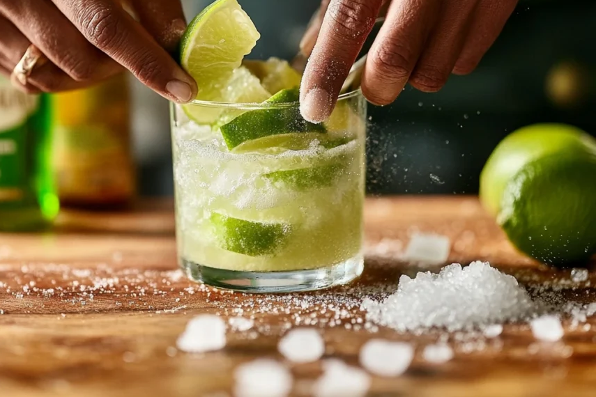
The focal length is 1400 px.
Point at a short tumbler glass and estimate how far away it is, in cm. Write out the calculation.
Pixel: (269, 193)
Edge pixels: (173, 162), (362, 225)
Size in pixels = sqrt((362 - 173)**2 + (225 - 162)**2) = 199 px
Real size ~ 9.8 cm
Distance from the camera = focal length * real size / size in pixels = 1400 * 9.8 / 199 = 68.9 cm
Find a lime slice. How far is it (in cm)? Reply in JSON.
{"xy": [216, 45], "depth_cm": 69.4}
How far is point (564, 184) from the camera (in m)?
0.731
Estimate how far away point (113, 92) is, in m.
0.922
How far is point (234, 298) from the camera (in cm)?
70.2
